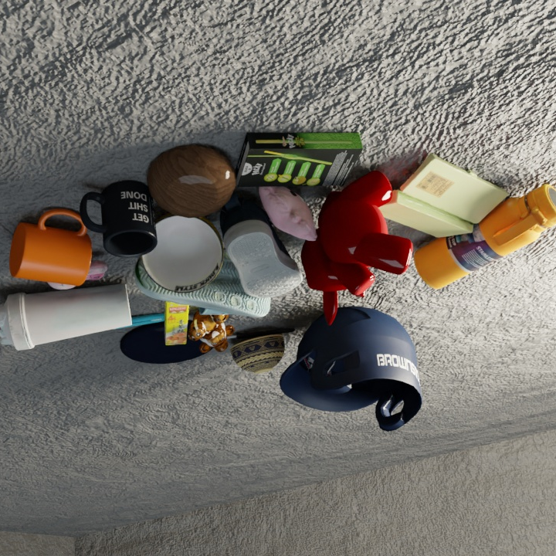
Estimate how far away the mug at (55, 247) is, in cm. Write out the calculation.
Edges: (10, 250), (92, 250)
Real span parallel to the image plane: about 11.5 cm
Span in pixels = 92 - 10 = 82 px
Focal length: about 710 px
Depth = focal length * real span / span in pixels = 710 * 11.5 / 82 = 99.6 cm
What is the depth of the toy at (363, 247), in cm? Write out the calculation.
Edges: (311, 289), (407, 238)
Real span parallel to the image plane: about 15.4 cm
Span in pixels = sqrt((407 - 311)^2 + (289 - 238)^2) = 109 px
Depth = focal length * real span / span in pixels = 710 * 15.4 / 109 = 100.3 cm
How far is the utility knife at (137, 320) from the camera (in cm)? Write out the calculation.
Edges: (116, 328), (162, 323)
Real span parallel to the image plane: about 8.5 cm
Span in pixels = sqrt((162 - 116)^2 + (328 - 323)^2) = 46 px
Depth = focal length * real span / span in pixels = 710 * 8.5 / 46 = 131.2 cm
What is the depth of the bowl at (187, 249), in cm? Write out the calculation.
Edges: (140, 258), (223, 258)
Real span parallel to the image plane: about 12.0 cm
Span in pixels = 223 - 140 = 83 px
Depth = focal length * real span / span in pixels = 710 * 12.0 / 83 = 102.7 cm
